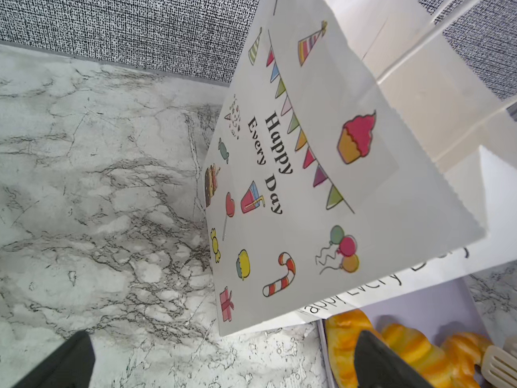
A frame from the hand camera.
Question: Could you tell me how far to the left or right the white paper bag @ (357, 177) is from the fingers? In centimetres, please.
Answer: Right by 6.7 cm.

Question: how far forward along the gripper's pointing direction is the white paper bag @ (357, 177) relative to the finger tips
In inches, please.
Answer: 2.3 in.

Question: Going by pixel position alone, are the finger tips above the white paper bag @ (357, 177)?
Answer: No.

